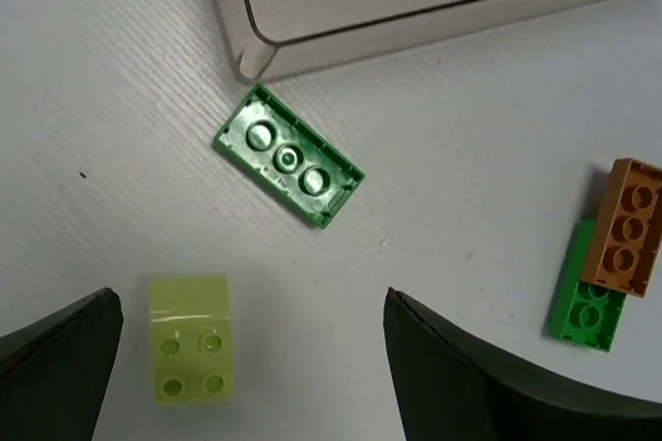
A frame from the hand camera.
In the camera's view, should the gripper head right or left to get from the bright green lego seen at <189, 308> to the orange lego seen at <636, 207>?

right

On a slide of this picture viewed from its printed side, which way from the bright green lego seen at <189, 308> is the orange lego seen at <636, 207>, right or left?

right

